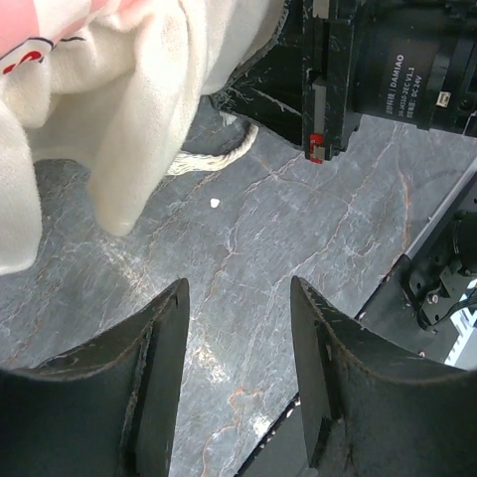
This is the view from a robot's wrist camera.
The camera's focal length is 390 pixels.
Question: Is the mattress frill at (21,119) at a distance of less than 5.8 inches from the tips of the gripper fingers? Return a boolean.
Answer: True

